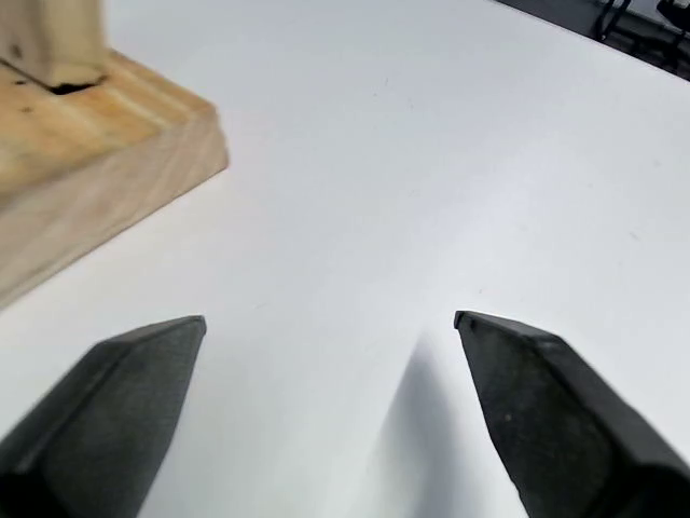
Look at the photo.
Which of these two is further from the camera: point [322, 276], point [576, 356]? point [322, 276]
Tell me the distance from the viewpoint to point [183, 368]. 8.8 cm
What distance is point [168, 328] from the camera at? 8.2 cm
